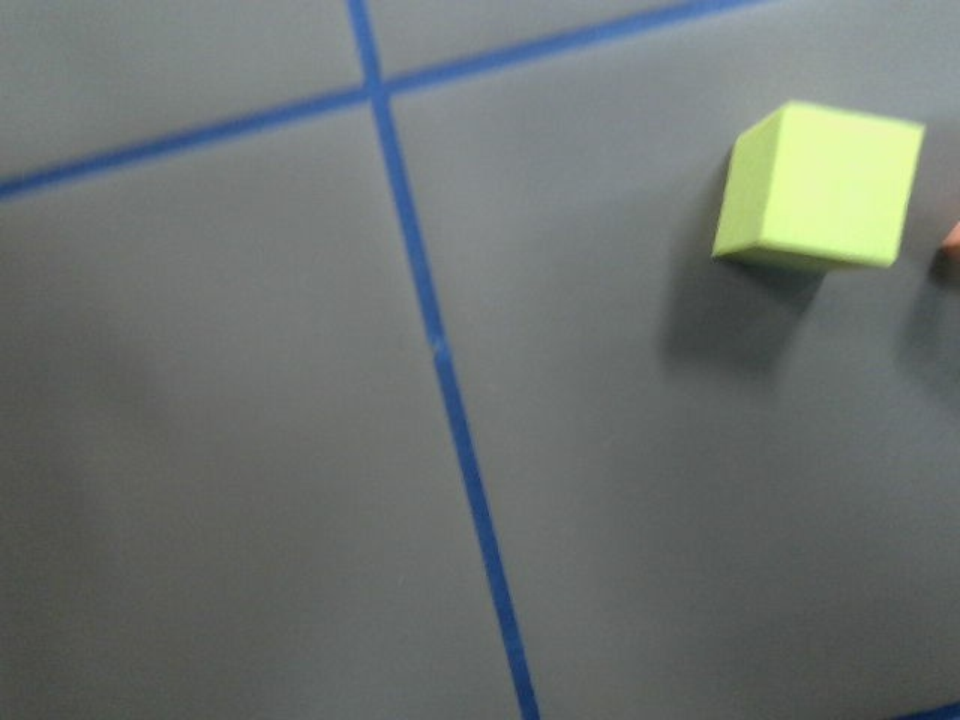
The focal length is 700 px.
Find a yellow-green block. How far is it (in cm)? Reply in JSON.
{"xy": [821, 176], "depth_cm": 30.3}
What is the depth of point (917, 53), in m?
0.357
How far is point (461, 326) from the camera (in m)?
0.366
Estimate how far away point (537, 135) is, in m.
0.360
